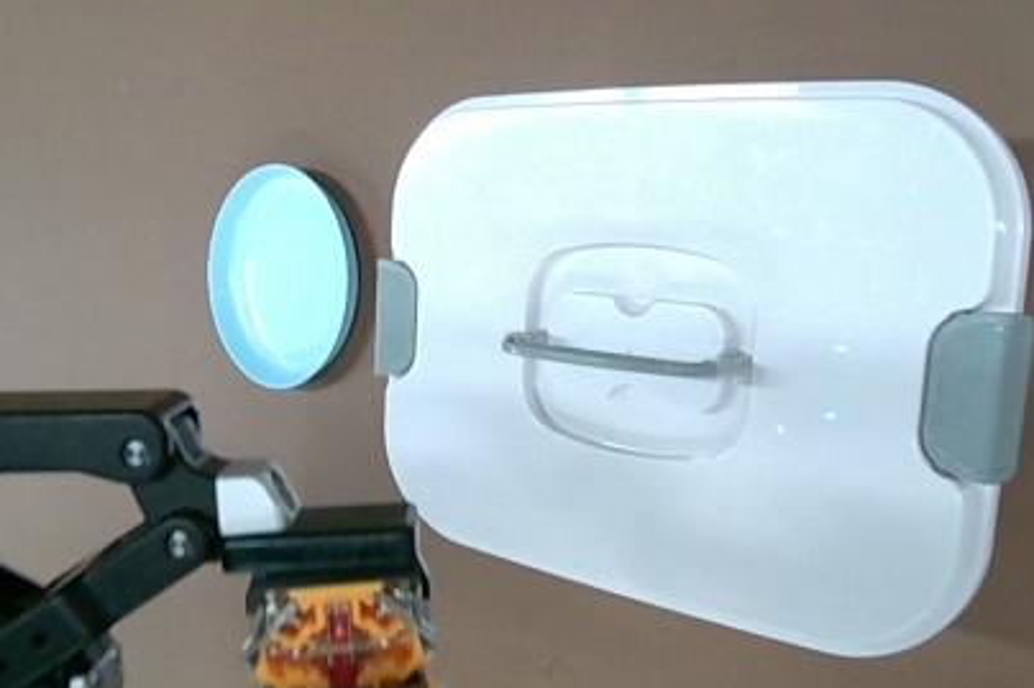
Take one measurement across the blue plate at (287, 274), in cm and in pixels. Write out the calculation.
Physical size ≈ 18.3 cm
Edge pixels: (285, 164), (285, 387)
Apparent size = 387 − 164 = 223 px
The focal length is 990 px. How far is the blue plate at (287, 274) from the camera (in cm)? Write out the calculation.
Depth = focal length × physical size ÷ apparent size = 990 × 18.3 ÷ 223 = 81.2 cm
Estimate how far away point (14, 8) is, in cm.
107.2
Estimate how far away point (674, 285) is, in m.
0.449
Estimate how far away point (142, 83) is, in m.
0.940
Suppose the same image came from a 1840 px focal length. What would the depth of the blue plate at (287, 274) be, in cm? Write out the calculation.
Depth = focal length × physical size ÷ apparent size = 1840 × 18.3 ÷ 223 = 151.0 cm
